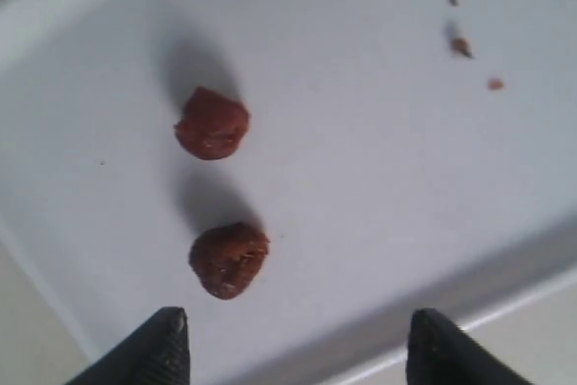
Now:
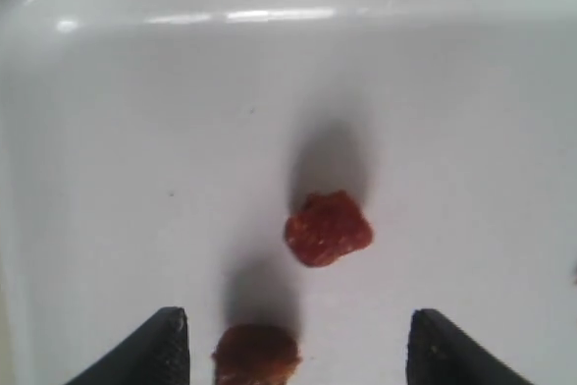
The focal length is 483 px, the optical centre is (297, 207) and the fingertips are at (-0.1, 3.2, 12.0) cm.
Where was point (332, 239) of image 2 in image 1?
[217, 129]
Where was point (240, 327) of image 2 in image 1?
[204, 235]
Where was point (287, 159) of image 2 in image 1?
[161, 90]
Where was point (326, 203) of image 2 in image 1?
[198, 104]
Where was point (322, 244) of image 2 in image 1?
[210, 136]
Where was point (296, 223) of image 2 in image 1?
[181, 131]
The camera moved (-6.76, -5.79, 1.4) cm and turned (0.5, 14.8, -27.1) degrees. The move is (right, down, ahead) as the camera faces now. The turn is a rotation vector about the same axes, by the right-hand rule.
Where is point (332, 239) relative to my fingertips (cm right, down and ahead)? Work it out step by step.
In image 1: (217, 129)
Lens distortion: small
With the camera's turn undone = (217, 129) rotated by (-0.5, -14.8, 27.1) degrees = (133, 68)
Disparity in x = 133 - 332 = -199 px
Pixels from centre = 133 - 297 = -164 px
Depth = (focal length * move right - pixels from centre * move ahead) / disparity = (483 * (-6.76) - (-164) * 1.4) / (-199) = (-3265.08 - (-229.6)) / (-199) = -3035.48 / (-199) = 15.3 cm
Right of the camera = (x - centre x) * depth / focal length = (332 - 297) * 15.3 / 483 = 1.1 cm
Down from the camera = (y - centre y) * depth / focal length = (239 - 207) * 15.3 / 483 = 1.0 cm
Offset = (right, down, depth) - fingertips = (1.1, 1.0, 15.3) - (-0.1, 3.2, 12.0) = (1.2, -2.2, 3.3) cm
Is that point where the fingertips would close? no
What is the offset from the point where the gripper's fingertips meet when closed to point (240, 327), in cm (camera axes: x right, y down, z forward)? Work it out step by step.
In image 1: (204, 235)
Lens distortion: small
With the camera's turn undone = (204, 235) rotated by (-0.5, -14.8, 27.1) degrees = (65, 161)
Disparity in x = 65 - 240 = -175 px
Pixels from centre = 65 - 297 = -232 px
Depth = (focal length * move right - pixels from centre * move ahead) / disparity = (483 * (-6.76) - (-232) * 1.4) / (-175) = (-3265.08 - (-324.8)) / (-175) = -2940.28 / (-175) = 16.8 cm
Right of the camera = (x - centre x) * depth / focal length = (240 - 297) * 16.8 / 483 = -2.0 cm
Down from the camera = (y - centre y) * depth / focal length = (327 - 207) * 16.8 / 483 = 4.2 cm
Offset = (right, down, depth) - fingertips = (-2.0, 4.2, 16.8) - (-0.1, 3.2, 12.0) = (-1.9, 1.0, 4.8) cm
Is that point where the fingertips would close? no
